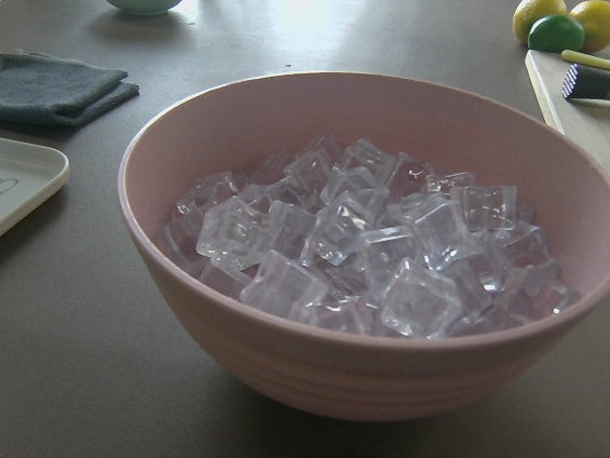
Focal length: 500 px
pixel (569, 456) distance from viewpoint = 8.2 in
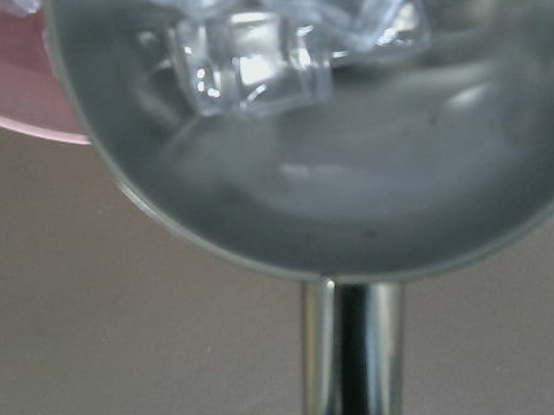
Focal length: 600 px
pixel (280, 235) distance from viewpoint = 4.2 in
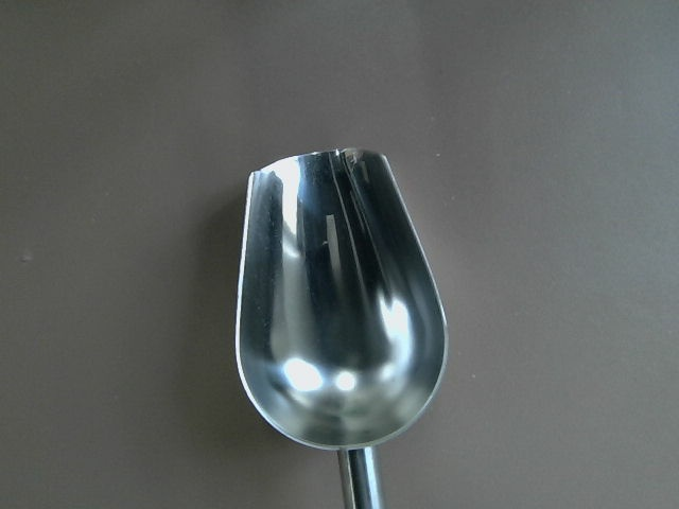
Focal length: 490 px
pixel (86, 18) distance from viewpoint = 11.1 in
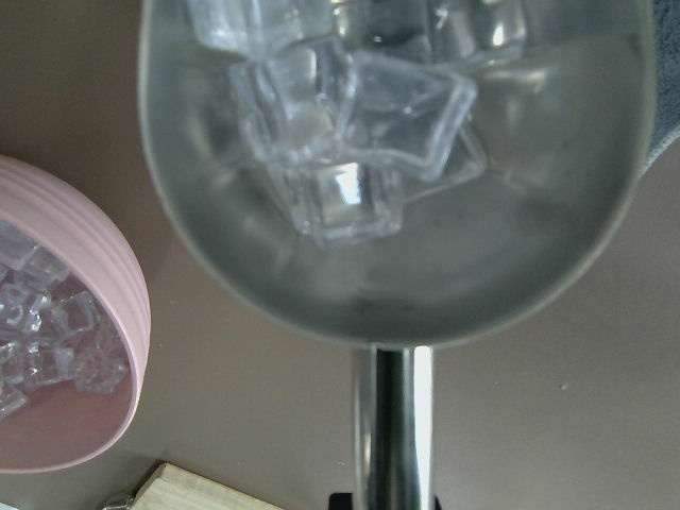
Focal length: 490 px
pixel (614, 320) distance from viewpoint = 13.4 in
